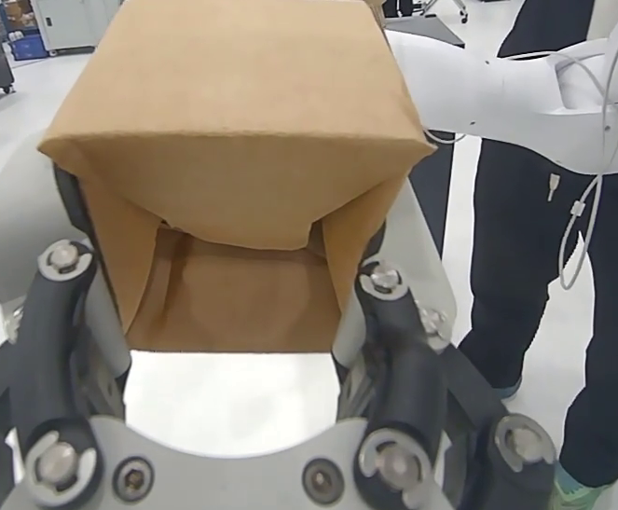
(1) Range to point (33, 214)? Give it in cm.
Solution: about 8.5 cm
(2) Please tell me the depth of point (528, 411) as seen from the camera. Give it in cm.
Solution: about 135.3 cm
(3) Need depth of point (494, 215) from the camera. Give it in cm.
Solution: about 89.5 cm
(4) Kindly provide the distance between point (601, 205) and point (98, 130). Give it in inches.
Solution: about 28.9 in
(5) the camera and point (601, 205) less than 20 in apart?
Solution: no
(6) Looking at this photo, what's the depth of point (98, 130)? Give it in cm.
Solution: about 8.2 cm
